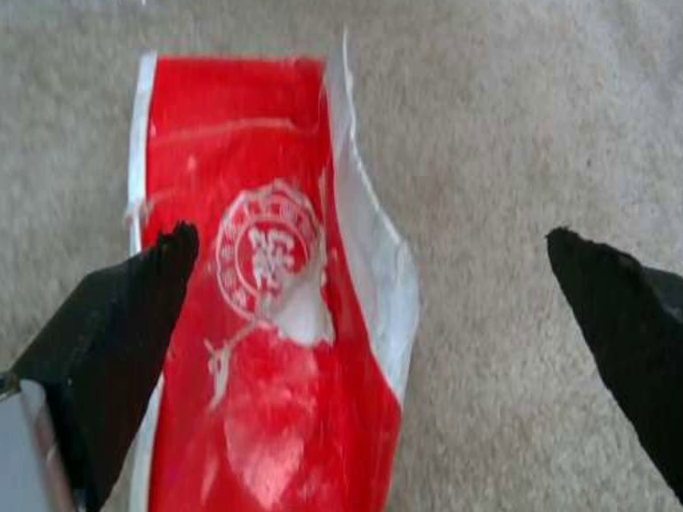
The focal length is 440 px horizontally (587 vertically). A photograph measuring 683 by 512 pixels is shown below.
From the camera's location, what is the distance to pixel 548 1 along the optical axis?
0.383 metres

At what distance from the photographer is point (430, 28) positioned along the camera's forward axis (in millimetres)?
303

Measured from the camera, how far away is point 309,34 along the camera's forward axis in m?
0.257

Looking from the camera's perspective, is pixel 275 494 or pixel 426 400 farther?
pixel 426 400

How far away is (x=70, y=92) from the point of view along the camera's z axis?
7.50 inches

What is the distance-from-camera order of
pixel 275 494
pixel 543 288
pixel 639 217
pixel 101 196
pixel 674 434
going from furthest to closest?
pixel 639 217
pixel 543 288
pixel 101 196
pixel 275 494
pixel 674 434

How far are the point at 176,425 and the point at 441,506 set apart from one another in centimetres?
10.1

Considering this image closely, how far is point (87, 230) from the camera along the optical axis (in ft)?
0.552

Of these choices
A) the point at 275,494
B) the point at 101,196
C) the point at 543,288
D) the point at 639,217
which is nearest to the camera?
the point at 275,494

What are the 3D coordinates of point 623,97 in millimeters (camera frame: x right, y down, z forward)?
(235, -99, 356)

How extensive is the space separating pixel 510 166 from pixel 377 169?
0.094 m

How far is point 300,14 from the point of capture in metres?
0.262

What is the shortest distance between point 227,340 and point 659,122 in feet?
1.264

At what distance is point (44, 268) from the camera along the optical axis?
0.157m

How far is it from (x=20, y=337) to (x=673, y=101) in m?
0.487

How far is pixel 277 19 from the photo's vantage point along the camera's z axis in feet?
0.833

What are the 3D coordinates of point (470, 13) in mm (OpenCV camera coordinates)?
(100, -140, 330)

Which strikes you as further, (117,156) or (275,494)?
(117,156)

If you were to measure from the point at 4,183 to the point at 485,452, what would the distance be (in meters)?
0.209

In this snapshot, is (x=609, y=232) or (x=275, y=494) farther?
(x=609, y=232)

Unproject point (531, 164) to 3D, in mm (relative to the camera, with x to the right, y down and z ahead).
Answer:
(121, -44, 275)

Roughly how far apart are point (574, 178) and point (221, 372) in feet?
0.823

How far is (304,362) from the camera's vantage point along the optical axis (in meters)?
0.142
